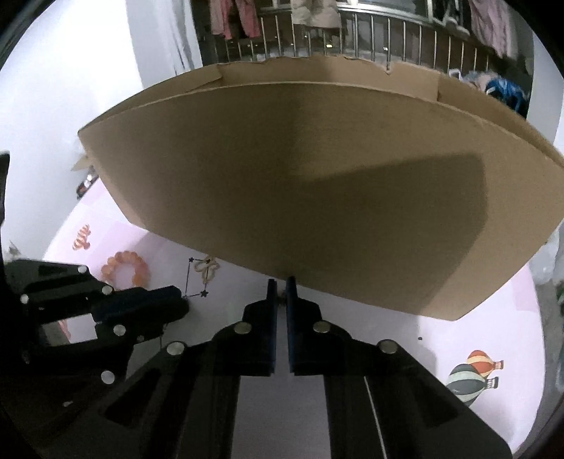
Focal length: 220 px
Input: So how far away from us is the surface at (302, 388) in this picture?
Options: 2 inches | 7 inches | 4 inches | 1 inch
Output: 4 inches
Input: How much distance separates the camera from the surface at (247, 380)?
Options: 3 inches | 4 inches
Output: 4 inches
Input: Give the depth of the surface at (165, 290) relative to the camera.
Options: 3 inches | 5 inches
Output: 5 inches
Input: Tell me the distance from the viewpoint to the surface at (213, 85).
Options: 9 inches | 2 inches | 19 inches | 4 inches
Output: 9 inches
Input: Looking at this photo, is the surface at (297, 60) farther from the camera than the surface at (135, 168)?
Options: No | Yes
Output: Yes
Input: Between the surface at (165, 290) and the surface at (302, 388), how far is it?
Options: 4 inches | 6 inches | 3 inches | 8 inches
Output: 4 inches
